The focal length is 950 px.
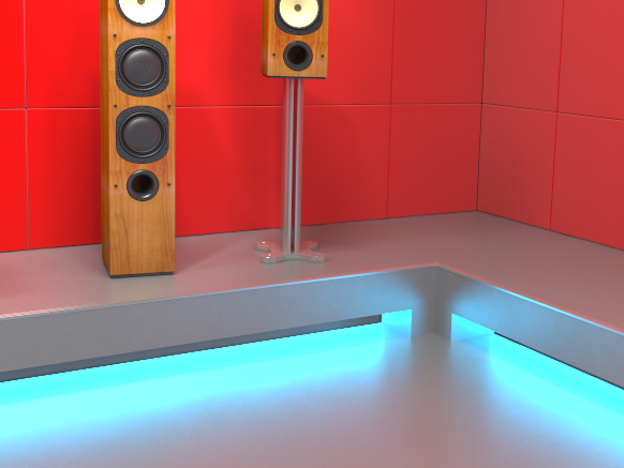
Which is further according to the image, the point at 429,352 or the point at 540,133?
the point at 540,133

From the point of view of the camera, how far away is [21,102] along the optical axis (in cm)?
333

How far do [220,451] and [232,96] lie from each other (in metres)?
1.66

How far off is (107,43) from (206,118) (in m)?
0.77

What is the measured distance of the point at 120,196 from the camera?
3.03 meters

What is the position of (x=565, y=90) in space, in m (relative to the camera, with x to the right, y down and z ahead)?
(1.04, -0.59, 3.80)

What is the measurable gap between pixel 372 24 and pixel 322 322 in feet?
4.66

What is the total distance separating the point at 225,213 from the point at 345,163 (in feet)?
1.87

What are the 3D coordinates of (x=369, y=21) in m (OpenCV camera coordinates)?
(0.24, -0.89, 3.92)

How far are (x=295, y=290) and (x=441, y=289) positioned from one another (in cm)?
56

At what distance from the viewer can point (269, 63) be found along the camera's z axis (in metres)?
3.18

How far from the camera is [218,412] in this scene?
2669mm

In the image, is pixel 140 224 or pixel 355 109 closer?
pixel 140 224

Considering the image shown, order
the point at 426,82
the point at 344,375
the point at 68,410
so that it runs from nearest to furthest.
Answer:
the point at 68,410 < the point at 344,375 < the point at 426,82

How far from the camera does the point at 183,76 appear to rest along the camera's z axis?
3586 mm

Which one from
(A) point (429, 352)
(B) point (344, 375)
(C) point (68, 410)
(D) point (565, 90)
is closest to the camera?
(C) point (68, 410)

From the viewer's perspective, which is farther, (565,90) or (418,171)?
(418,171)

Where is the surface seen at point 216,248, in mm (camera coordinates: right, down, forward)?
(-348, 53, 3513)

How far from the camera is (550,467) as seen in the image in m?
2.34

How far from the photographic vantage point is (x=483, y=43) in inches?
166

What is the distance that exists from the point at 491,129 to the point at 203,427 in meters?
2.22

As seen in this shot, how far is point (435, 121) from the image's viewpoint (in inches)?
164

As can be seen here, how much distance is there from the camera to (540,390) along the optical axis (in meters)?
2.85
